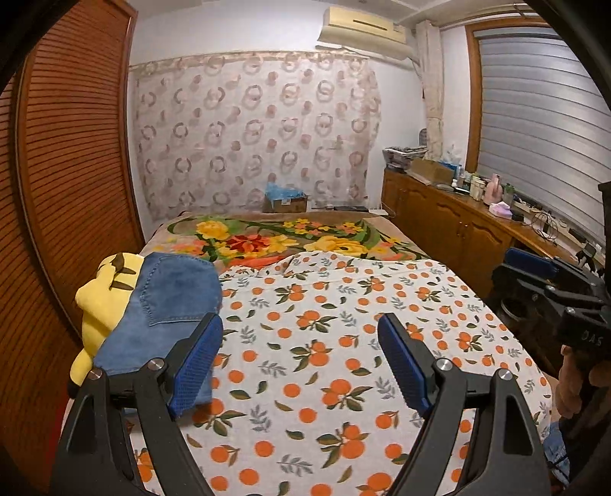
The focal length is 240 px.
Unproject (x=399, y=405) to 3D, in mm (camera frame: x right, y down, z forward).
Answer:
(116, 174, 219)

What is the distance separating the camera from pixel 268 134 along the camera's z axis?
182.6 centimetres

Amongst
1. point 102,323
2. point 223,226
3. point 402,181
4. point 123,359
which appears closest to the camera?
point 123,359

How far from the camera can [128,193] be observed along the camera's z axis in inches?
37.38

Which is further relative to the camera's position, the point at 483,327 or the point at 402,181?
the point at 402,181

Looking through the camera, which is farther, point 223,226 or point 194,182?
point 194,182

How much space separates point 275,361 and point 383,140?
2.321 m

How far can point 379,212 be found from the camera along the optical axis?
7.403 ft

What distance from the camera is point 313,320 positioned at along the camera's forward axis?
0.349 metres

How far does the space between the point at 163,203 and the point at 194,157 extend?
0.517 m

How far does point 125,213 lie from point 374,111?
2146 mm

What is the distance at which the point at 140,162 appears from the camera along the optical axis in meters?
1.638

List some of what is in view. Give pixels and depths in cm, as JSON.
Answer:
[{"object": "folded blue jeans", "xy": [164, 309], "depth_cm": 28.8}, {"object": "orange-print sheet", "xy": [325, 343], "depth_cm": 31.0}, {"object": "yellow garment", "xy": [103, 301], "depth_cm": 43.6}]

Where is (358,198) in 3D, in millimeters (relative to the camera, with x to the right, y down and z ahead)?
(560, -566, 2198)

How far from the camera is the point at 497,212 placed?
3.512 ft

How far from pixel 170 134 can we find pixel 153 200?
2.070ft

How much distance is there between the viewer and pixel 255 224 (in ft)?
4.396

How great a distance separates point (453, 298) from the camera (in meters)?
0.393
